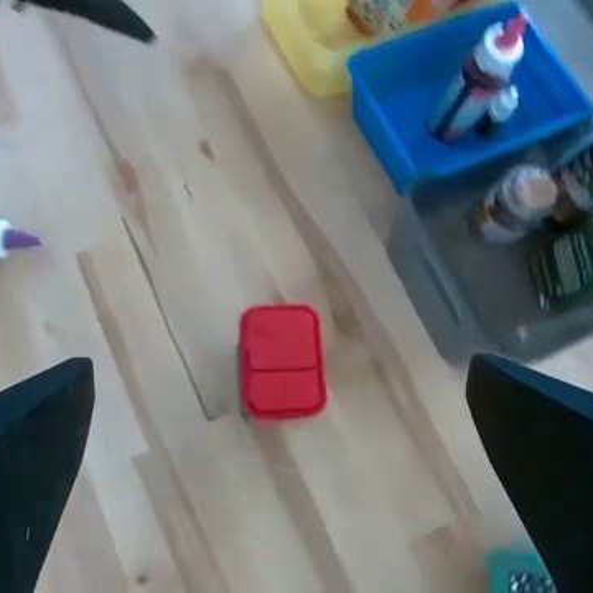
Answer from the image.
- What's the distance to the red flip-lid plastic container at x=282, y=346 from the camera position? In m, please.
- 0.309 m.
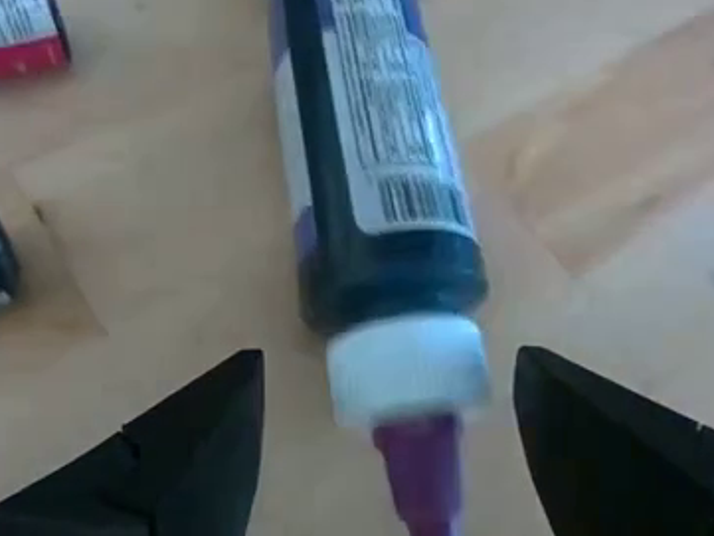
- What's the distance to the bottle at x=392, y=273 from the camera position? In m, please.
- 0.106 m.
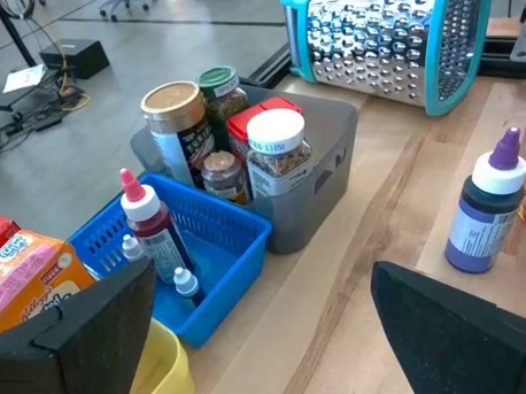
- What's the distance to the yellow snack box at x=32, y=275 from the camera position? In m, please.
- 0.212 m.
